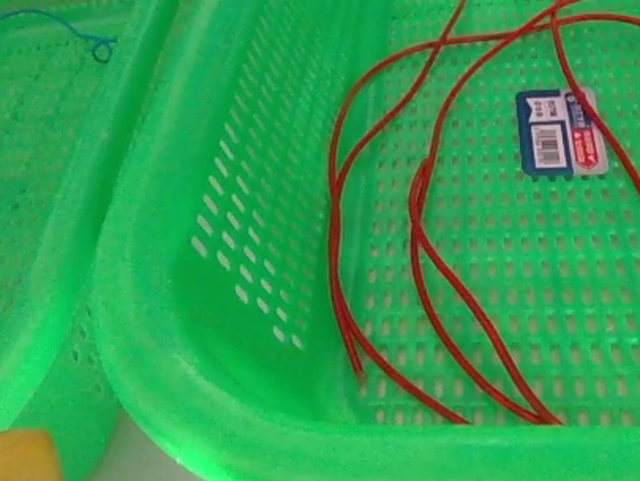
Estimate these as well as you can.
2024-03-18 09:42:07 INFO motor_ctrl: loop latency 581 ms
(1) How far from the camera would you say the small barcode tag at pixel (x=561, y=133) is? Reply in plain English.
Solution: Somewhere near 266mm.
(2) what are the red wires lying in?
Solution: a green plastic basket
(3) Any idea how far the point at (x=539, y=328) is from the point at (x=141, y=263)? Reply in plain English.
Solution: About 139mm apart.
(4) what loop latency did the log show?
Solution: 581 ms
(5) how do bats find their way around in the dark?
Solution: most of them use echolocation, making sounds and listening for the echoes.
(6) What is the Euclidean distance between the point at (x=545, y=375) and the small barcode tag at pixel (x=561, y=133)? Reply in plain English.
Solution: 115mm
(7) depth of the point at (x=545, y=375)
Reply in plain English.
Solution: It's roughly 203mm from the lens.
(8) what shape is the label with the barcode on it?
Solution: it's roughly a rectangle with rounded corners.
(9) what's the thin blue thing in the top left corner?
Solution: a piece of wire or string
